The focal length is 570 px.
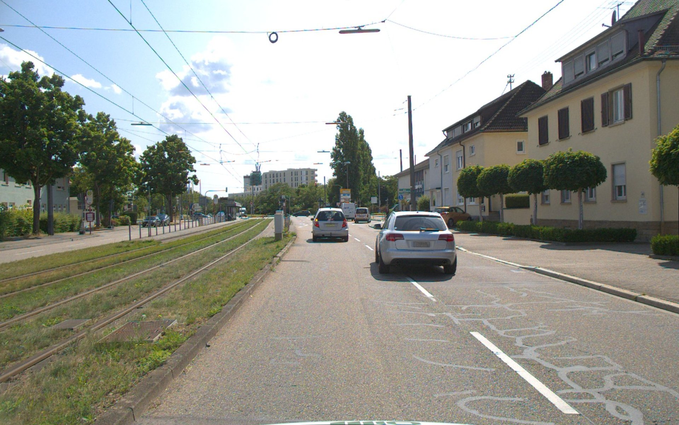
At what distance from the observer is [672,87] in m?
22.0

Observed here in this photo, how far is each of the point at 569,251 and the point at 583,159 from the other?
218 inches

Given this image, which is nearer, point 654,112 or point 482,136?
point 654,112

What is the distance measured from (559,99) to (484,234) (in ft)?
25.5

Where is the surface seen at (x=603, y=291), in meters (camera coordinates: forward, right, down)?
(10.74, 4.86, 1.47)

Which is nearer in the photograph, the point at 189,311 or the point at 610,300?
the point at 189,311

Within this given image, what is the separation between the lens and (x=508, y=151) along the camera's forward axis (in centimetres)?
4260

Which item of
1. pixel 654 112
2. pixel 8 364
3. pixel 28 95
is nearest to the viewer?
pixel 8 364

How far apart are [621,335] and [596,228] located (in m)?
16.1

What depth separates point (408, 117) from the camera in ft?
163

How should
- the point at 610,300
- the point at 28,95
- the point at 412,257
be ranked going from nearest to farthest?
the point at 610,300
the point at 412,257
the point at 28,95

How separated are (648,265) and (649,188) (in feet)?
32.9

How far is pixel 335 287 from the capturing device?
11.4 meters

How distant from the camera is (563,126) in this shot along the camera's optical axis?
2901 cm

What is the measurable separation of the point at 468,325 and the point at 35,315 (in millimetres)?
6691

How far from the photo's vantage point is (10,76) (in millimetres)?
40916

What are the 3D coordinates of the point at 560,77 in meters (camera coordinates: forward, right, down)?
(33.10, 12.49, -7.24)

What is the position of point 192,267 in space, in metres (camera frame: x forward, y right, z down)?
(16.07, -4.29, 1.57)

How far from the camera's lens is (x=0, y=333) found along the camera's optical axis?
25.3 feet

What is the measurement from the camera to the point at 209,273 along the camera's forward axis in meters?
14.0

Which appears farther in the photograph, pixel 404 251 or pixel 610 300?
pixel 404 251

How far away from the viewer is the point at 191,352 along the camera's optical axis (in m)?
5.89

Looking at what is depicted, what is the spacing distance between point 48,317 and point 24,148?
38389mm
